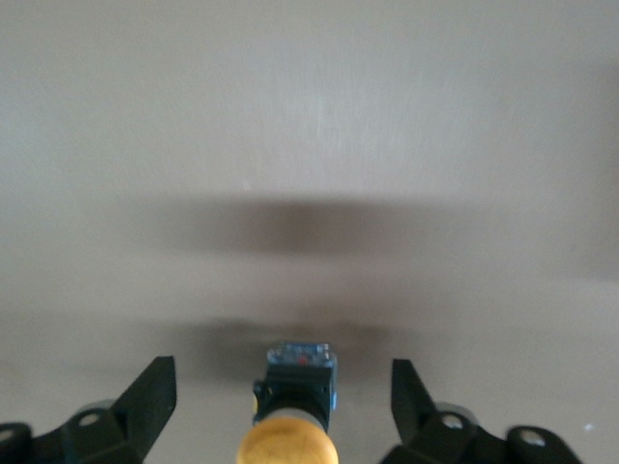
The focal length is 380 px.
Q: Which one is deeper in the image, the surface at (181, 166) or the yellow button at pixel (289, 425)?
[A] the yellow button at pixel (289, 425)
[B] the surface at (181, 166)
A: B
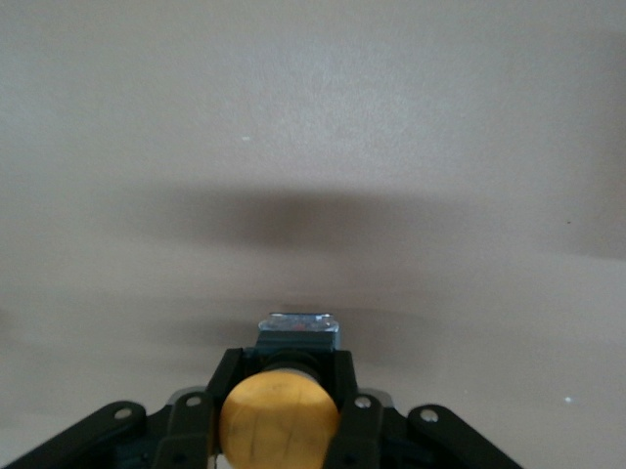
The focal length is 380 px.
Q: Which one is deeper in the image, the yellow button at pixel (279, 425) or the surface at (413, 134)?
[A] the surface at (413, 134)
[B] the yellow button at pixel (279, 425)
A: A
